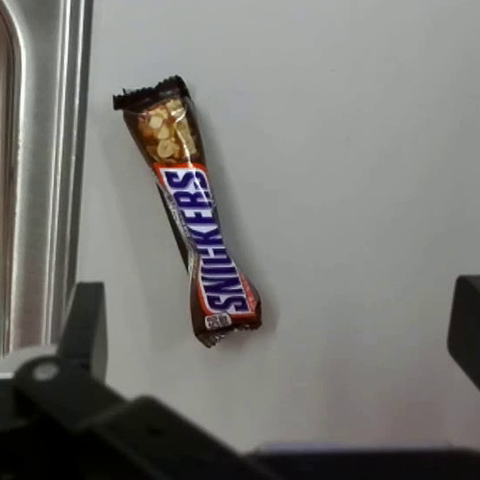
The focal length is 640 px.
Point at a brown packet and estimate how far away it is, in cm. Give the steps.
Pixel: (157, 107)
Endpoints: (147, 88), (233, 332)
Apparent size = √((233 − 147)² + (332 − 88)²) = 259 px
Real size ≈ 12.2 cm
Depth = focal length × real size / apparent size = 640 × 12.2 / 259 = 30.1 cm
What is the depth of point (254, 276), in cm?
33.3
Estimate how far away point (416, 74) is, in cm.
30.4
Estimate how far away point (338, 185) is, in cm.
31.9
